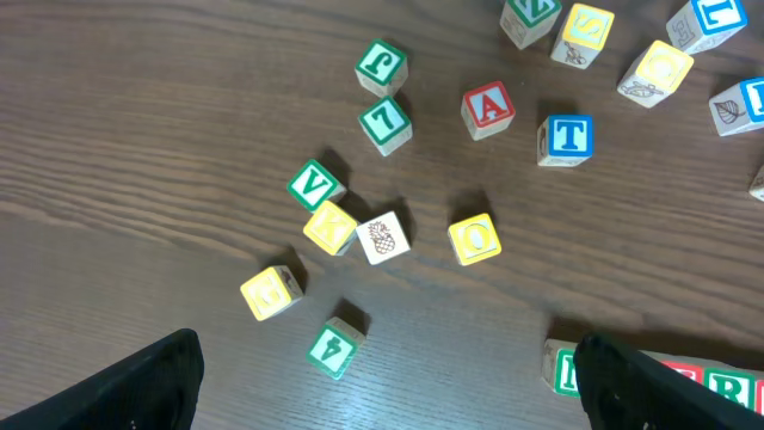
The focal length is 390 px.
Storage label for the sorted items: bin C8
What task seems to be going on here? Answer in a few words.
Lining up letter blocks

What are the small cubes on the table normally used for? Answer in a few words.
Playing and learning letters

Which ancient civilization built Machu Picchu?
Machu Picchu was built by the Inca in the 15th century.

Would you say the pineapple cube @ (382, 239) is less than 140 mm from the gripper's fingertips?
no

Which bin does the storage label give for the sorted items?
The label says they go in bin C8.

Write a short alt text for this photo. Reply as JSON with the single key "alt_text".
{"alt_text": "Colorful letter blocks scattered on a dark wood surface, with a row of blocks near two black gripper fingers"}

